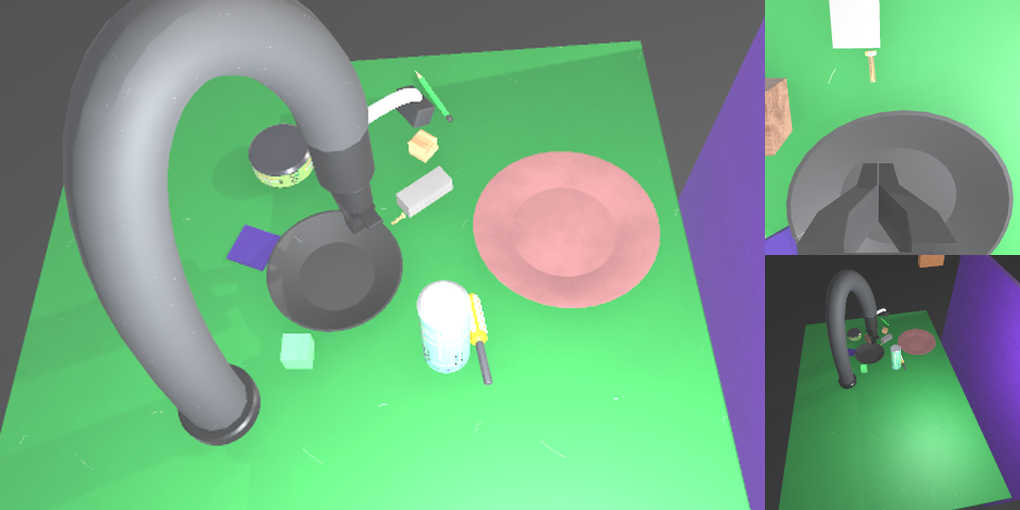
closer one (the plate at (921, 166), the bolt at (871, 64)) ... the bolt
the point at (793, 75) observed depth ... 0.179 metres
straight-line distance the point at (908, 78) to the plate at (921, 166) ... 0.068 metres
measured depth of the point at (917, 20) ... 0.171 metres
